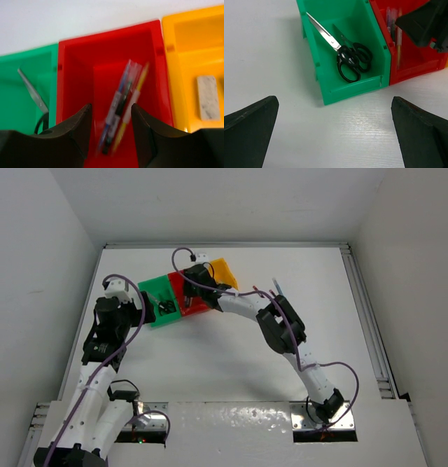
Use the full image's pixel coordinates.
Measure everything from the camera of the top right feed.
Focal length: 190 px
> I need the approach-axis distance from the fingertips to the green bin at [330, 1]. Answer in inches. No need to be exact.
About 9 in along the axis.
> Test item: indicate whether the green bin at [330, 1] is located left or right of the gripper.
Easy: left.
